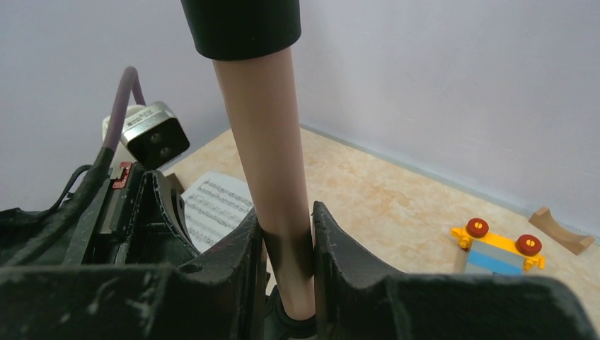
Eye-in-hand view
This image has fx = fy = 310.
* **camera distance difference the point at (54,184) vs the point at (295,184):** 18.6 inches.
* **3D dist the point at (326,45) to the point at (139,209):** 21.4 inches.
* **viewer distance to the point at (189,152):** 30.6 inches.
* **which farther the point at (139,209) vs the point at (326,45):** The point at (326,45).
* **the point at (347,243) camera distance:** 3.9 inches.
